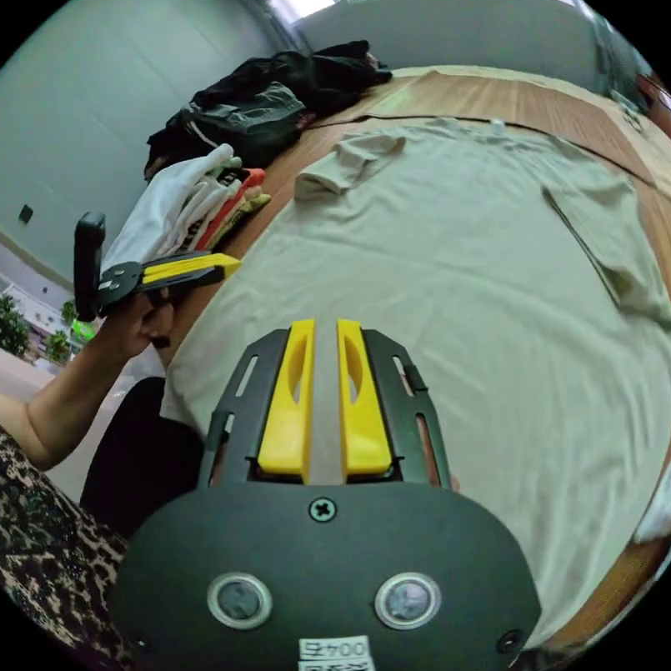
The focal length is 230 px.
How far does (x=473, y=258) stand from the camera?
221 mm

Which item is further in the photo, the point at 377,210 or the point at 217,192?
the point at 217,192

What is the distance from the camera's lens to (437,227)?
0.26 metres

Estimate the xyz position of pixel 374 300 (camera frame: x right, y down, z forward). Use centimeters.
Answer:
(4.3, -3.8, 24.9)

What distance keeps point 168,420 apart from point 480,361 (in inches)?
17.44

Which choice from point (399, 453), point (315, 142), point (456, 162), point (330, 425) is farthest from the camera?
point (315, 142)

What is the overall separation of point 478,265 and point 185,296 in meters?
0.51

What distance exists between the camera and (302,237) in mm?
343

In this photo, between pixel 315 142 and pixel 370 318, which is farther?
pixel 315 142

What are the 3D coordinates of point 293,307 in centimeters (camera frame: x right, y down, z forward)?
(-5.3, -3.5, 29.0)

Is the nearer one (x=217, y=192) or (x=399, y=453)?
(x=399, y=453)

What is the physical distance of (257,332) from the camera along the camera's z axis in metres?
0.30

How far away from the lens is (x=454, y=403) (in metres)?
0.18

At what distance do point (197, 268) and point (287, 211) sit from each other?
0.26m

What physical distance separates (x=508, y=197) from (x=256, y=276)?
0.39 metres

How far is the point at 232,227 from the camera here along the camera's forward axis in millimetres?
433

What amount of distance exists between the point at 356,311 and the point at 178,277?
187 millimetres

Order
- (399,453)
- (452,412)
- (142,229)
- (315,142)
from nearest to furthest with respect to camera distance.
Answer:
(399,453)
(452,412)
(142,229)
(315,142)

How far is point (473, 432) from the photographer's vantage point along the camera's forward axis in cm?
16.2

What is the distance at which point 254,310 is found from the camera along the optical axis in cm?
31.6

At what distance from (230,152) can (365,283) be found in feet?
1.32

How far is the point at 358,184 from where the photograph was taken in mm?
345

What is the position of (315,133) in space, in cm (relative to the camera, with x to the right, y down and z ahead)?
(-5.7, -60.6, 54.4)
